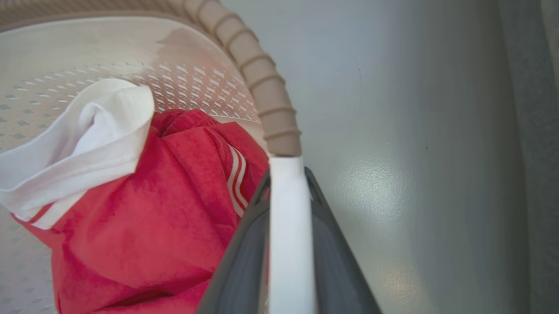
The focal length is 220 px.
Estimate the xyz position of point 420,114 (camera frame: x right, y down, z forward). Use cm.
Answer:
(14.2, -4.2, 21.1)

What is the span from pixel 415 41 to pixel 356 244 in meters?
0.221

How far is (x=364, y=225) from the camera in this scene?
0.215 meters

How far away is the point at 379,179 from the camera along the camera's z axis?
215 millimetres

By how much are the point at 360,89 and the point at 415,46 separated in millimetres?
70

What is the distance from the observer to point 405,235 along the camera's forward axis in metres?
0.204

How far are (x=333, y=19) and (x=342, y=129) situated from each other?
0.132 m

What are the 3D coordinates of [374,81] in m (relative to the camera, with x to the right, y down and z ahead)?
(0.102, -0.081, 0.227)

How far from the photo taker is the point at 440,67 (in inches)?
8.24

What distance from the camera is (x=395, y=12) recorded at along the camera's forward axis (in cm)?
22.7

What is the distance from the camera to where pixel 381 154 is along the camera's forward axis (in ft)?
0.713

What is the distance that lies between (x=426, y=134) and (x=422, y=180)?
0.046 m

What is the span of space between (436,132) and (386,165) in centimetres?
5.7

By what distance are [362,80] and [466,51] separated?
101mm

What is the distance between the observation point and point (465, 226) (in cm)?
19.0

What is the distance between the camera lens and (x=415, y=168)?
20.7 cm

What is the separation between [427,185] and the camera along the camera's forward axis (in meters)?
0.203

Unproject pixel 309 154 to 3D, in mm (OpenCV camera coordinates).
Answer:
(33, -3, 236)
